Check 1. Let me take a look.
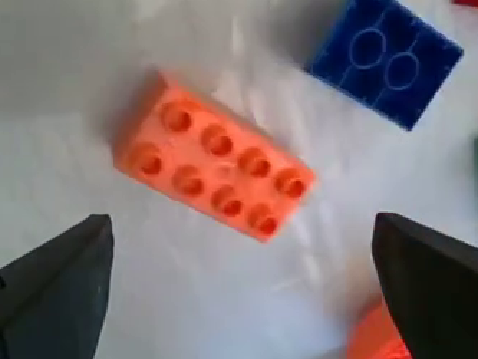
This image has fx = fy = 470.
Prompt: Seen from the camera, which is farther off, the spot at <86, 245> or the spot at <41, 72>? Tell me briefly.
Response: Farther: the spot at <41, 72>

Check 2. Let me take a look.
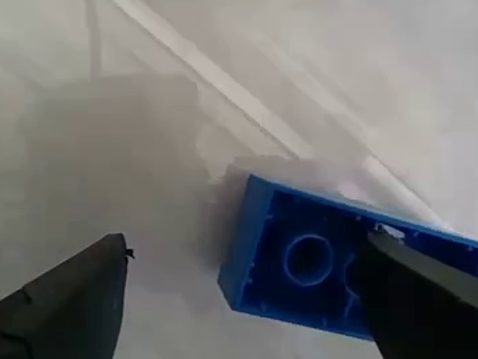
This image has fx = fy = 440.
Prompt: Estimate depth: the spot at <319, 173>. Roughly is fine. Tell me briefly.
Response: It's about 126 millimeters away.

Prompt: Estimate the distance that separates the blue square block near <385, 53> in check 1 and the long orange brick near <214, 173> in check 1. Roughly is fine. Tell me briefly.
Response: That's roughly 67 millimeters.

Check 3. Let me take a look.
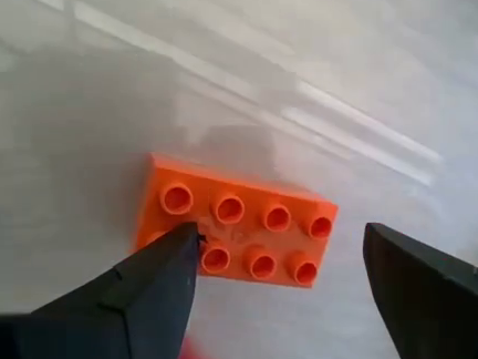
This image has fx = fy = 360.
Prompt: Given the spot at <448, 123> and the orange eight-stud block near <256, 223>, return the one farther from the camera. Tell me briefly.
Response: The spot at <448, 123> is deeper.

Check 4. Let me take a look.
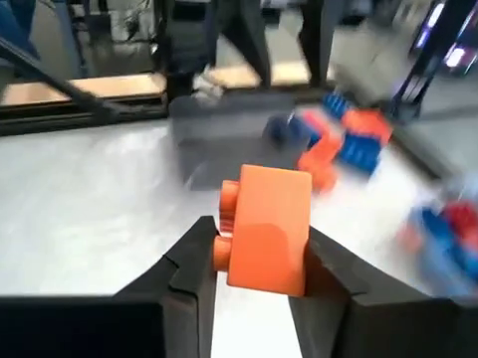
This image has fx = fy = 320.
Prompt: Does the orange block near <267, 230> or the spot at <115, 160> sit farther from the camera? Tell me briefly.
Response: That's the spot at <115, 160>.

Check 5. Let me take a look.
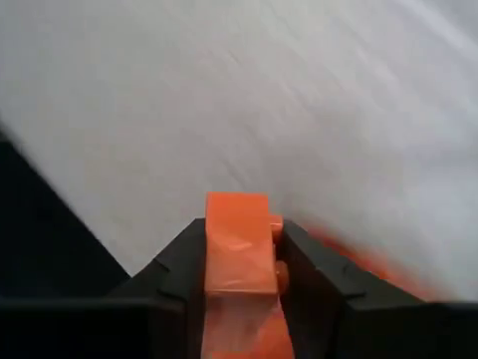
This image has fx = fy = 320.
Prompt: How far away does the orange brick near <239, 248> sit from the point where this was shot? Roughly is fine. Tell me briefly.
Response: It's roughly 96 millimeters from the lens.

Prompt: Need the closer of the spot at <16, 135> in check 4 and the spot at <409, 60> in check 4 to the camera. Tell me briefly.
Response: That would be the spot at <16, 135> in check 4.

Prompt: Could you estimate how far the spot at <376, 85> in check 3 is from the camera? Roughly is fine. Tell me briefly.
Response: Approximately 136 millimeters.

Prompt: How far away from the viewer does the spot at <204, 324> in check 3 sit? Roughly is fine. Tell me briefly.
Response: It's about 138 millimeters away.

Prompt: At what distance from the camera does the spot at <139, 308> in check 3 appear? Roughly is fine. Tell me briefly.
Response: 64 millimeters, roughly.

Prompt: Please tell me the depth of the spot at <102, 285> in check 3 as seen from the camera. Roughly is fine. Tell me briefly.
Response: About 68 millimeters from the camera.

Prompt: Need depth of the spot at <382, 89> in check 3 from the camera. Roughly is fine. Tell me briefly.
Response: 137 millimeters, roughly.

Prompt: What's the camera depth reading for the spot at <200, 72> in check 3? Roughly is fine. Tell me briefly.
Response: Roughly 116 millimeters.

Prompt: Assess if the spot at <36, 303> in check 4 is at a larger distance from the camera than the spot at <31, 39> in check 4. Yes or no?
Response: no

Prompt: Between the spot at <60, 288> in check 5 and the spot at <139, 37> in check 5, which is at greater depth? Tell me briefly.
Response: The spot at <60, 288> in check 5.

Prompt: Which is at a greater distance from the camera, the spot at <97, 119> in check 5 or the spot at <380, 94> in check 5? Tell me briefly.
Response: It would be the spot at <97, 119> in check 5.

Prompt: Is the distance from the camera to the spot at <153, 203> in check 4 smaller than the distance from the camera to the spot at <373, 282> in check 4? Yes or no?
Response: no

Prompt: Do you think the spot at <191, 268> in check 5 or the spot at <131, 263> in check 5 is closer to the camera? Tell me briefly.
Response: That's the spot at <191, 268> in check 5.

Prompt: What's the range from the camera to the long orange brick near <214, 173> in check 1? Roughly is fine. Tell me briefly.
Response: Depth: 154 millimeters.

